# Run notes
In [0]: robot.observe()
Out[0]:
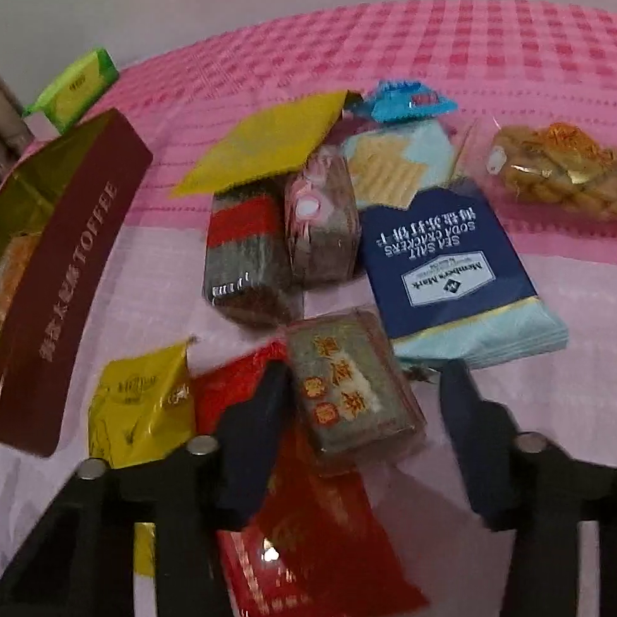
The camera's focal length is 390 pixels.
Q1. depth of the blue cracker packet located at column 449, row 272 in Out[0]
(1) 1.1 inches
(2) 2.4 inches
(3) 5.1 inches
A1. (3) 5.1 inches

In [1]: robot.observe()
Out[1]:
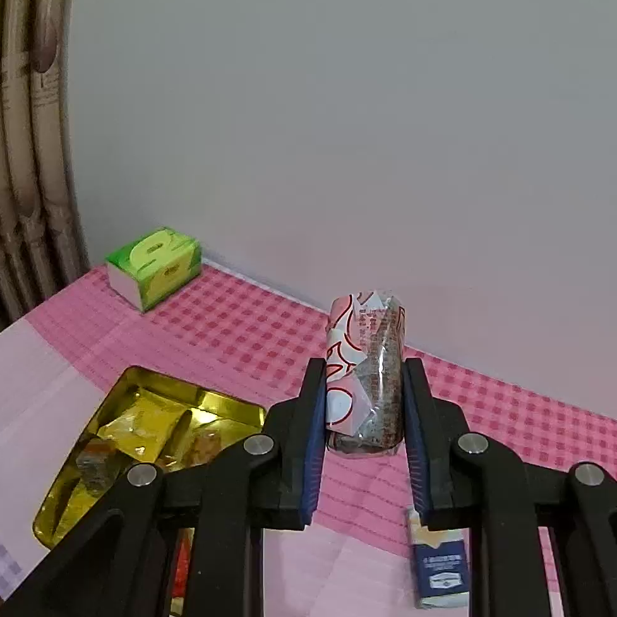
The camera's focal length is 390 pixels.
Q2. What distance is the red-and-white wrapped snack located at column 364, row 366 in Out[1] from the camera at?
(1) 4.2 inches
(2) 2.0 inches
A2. (1) 4.2 inches

